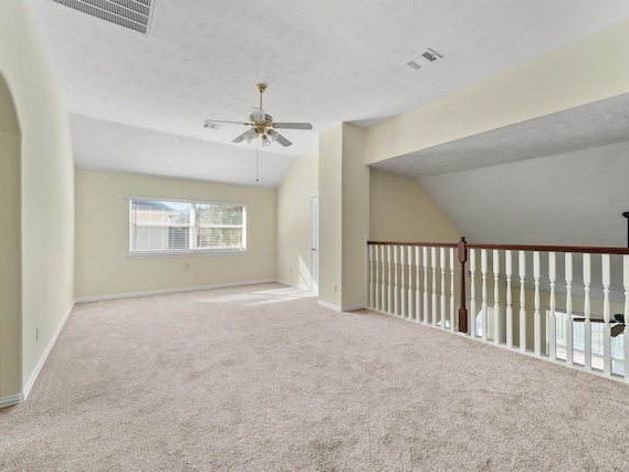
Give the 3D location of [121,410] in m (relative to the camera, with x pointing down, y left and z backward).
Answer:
(1.12, 1.24, -2.03)

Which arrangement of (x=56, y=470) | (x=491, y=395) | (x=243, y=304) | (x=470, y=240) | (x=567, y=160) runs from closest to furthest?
(x=56, y=470)
(x=491, y=395)
(x=567, y=160)
(x=243, y=304)
(x=470, y=240)

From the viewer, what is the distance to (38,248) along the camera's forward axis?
258 centimetres

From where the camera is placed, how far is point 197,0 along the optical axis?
84.8 inches

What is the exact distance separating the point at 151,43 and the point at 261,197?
15.8 ft

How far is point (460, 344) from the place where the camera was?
10.5 feet

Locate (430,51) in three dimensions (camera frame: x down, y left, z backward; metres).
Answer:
(-1.60, -1.01, -2.72)

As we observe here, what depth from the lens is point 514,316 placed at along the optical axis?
661 centimetres

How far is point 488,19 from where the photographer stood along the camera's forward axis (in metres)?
2.31

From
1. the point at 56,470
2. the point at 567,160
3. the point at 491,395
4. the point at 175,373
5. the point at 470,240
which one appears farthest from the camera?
the point at 470,240

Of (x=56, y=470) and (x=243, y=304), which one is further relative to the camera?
(x=243, y=304)

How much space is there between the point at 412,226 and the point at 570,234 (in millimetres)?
2318

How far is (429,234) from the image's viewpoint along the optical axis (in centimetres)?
582

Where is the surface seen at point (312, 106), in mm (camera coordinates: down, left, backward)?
(-1614, 27, -3921)

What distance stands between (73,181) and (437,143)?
551 centimetres

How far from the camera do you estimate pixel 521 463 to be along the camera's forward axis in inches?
60.6

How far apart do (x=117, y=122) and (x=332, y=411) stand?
4.79 meters

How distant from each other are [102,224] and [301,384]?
16.5 ft

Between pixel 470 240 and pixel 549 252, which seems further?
pixel 470 240

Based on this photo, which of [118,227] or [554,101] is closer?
[554,101]

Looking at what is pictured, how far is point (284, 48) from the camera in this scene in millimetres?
2698

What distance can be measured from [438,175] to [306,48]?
11.0 feet

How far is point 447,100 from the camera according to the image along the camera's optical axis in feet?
11.8
